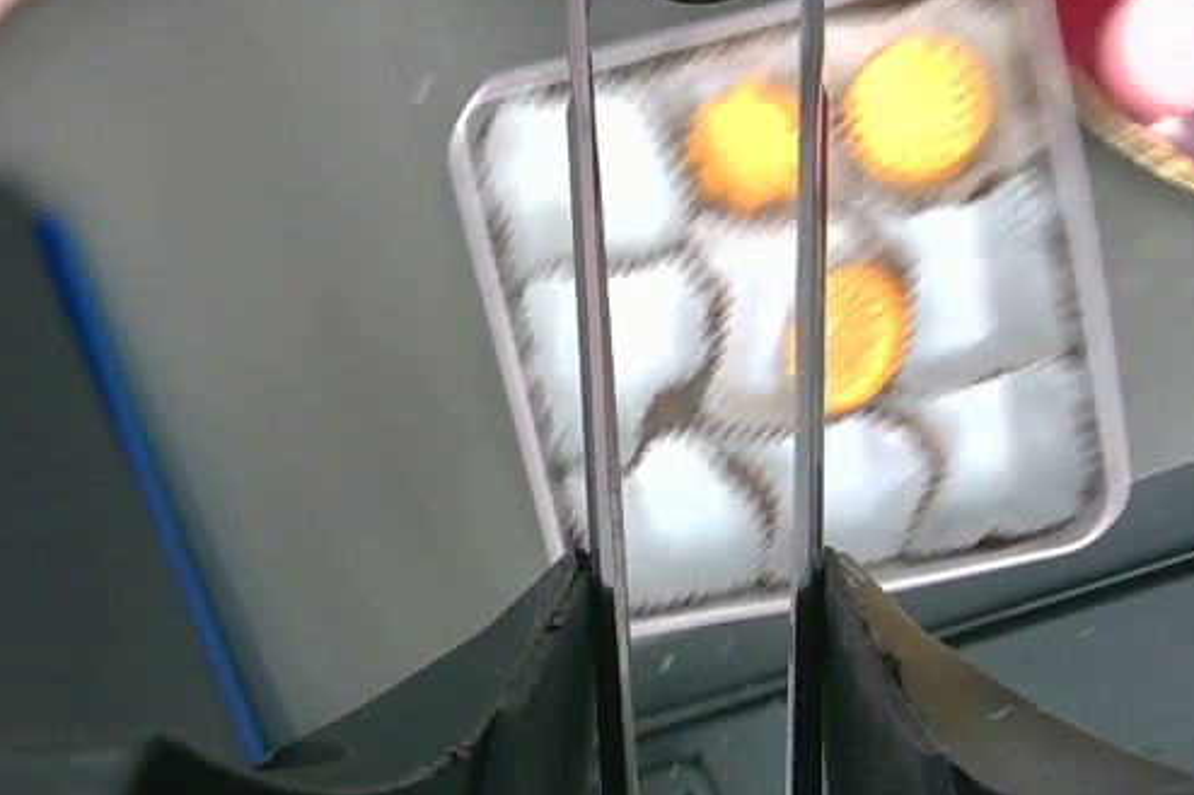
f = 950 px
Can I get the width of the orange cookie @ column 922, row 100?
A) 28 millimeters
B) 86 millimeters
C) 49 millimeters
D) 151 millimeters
C) 49 millimeters
